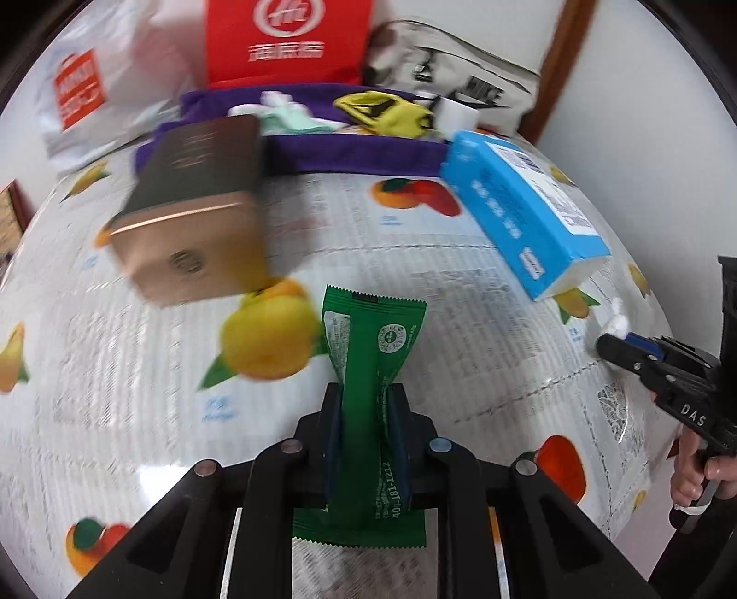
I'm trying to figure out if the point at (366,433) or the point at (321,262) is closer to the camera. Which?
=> the point at (366,433)
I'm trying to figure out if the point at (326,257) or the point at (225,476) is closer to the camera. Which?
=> the point at (225,476)
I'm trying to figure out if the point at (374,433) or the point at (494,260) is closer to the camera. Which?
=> the point at (374,433)
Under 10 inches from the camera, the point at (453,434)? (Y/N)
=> Y
